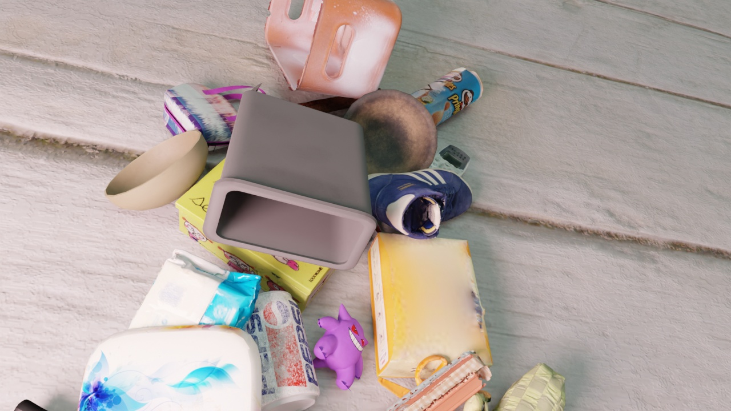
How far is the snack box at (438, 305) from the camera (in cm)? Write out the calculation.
Opposite edges: (401, 235), (401, 377)
Real size ≈ 20.0 cm
Apparent size = 377 − 235 = 142 px
Focal length ≈ 520 px
Distance = focal length × real size / apparent size = 520 × 20.0 / 142 = 73.2 cm
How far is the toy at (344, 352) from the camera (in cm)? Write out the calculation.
Opposite edges: (341, 304), (342, 389)
Real size ≈ 11.1 cm
Apparent size = √((342 − 341)² + (389 − 304)²) = 85 px
Distance = focal length × real size / apparent size = 520 × 11.1 / 85 = 67.9 cm
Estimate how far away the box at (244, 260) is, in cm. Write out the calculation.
Opposite edges: (191, 186), (306, 306)
Real size ≈ 23.3 cm
Apparent size = √((306 − 191)² + (306 − 186)²) = 166 px
Distance = focal length × real size / apparent size = 520 × 23.3 / 166 = 73.0 cm
